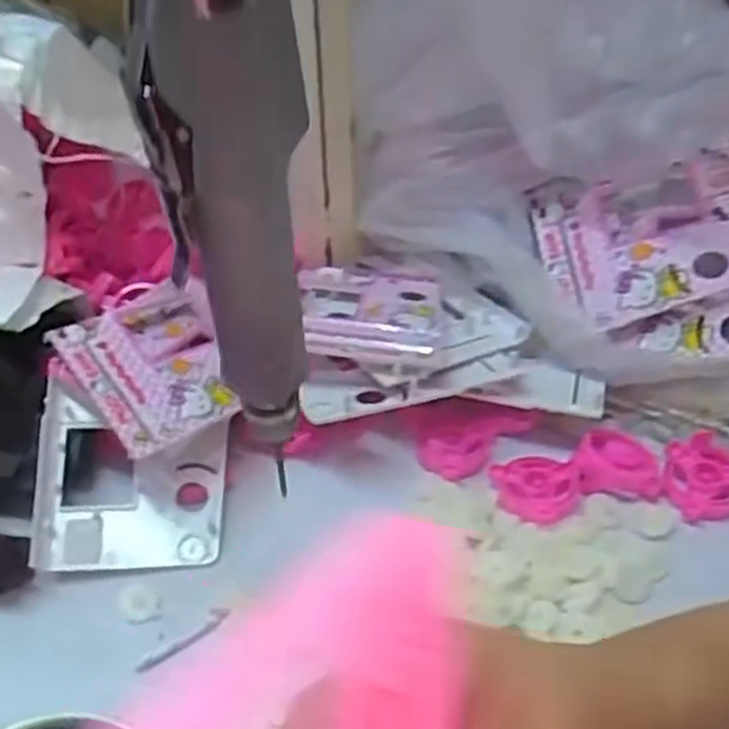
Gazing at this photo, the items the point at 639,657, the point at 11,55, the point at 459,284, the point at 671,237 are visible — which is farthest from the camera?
the point at 459,284

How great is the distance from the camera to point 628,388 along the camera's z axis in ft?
1.83

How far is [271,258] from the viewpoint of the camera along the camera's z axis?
0.28 meters

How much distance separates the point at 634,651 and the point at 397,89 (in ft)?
1.38

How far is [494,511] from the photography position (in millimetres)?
511

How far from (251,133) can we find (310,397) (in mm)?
286

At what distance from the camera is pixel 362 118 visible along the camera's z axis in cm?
59.0

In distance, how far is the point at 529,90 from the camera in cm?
55.2

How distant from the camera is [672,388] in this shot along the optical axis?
1.807 ft

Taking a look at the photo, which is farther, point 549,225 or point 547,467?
point 549,225

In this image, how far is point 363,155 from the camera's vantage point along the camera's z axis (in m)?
0.61

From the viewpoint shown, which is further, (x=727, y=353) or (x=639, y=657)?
(x=727, y=353)

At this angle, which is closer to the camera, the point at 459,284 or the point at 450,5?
the point at 450,5

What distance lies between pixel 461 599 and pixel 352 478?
12.6 centimetres

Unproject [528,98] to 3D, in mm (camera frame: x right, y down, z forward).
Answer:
(104, -169, 551)

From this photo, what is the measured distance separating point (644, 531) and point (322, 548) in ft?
0.62

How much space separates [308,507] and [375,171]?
255 mm

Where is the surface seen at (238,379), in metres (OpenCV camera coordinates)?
(-0.049, 0.006, 0.314)

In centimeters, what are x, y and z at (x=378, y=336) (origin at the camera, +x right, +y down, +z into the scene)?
(0.9, -1.7, 54.2)

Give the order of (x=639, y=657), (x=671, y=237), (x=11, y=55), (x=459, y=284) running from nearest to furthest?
(x=639, y=657), (x=11, y=55), (x=671, y=237), (x=459, y=284)

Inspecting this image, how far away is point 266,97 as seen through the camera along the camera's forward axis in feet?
0.81

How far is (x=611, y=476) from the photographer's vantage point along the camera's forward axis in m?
0.51

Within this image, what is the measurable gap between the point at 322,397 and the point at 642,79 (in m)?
0.27
